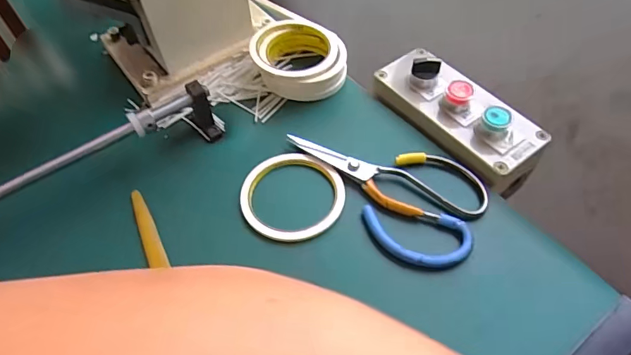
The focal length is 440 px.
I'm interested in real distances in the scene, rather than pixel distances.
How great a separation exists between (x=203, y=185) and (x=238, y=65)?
164 mm

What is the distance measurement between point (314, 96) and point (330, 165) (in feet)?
0.306

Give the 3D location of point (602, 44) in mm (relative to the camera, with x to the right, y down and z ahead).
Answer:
(511, -237, 776)

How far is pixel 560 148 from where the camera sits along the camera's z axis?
1.009 meters

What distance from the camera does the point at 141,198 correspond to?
15.68 inches

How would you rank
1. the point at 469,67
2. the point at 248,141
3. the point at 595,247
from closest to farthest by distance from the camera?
the point at 248,141, the point at 469,67, the point at 595,247

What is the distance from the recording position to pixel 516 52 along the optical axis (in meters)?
0.881

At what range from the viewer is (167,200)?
395 mm

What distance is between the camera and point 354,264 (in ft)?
1.181

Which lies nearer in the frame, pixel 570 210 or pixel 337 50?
pixel 337 50

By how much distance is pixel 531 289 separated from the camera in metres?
0.342

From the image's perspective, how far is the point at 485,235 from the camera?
36.5cm

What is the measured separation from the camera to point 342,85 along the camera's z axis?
0.482 metres

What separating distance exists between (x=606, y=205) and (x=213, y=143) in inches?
37.14

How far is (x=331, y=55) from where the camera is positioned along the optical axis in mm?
461

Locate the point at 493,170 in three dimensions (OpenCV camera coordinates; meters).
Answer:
(0.160, -0.007, 0.391)

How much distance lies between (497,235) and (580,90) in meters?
0.651

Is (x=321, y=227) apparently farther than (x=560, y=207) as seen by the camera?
No

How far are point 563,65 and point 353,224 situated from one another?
69.7 cm

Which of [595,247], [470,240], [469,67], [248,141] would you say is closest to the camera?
[470,240]

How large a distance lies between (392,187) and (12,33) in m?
0.345

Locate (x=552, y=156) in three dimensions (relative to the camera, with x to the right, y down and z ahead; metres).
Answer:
(0.564, -0.050, 1.038)

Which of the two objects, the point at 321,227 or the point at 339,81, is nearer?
the point at 321,227
